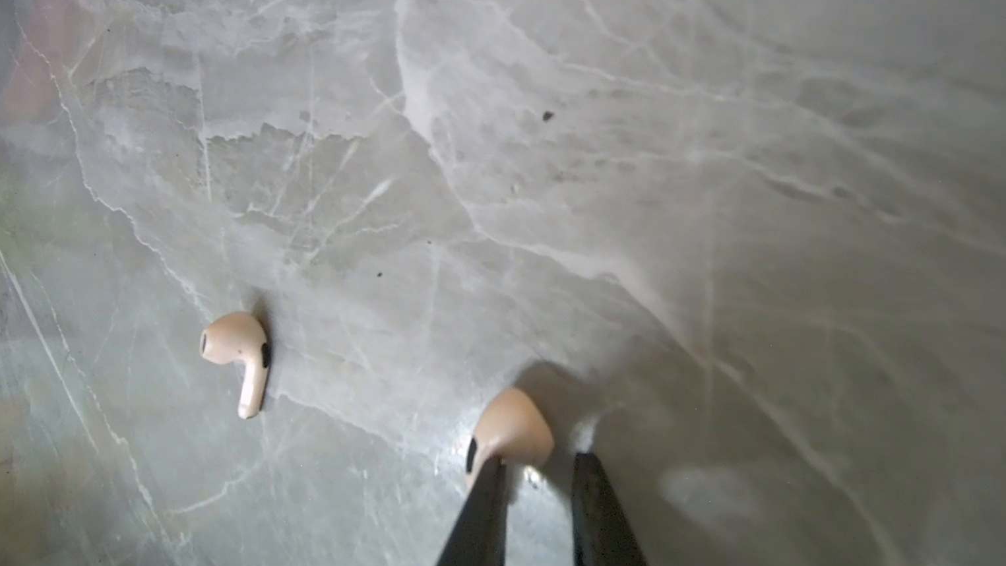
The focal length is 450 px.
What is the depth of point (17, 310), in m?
0.24
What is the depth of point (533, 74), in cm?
10.3
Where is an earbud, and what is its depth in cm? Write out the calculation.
Position in the image: (235, 339)
Edge pixels: (218, 319), (263, 391)
Size in pixels = sqrt((263 - 218)**2 + (391 - 319)**2) = 85 px
True size ~ 2.6 cm
Depth = focal length * true size / size in pixels = 450 * 2.6 / 85 = 13.8 cm
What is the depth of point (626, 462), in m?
0.09
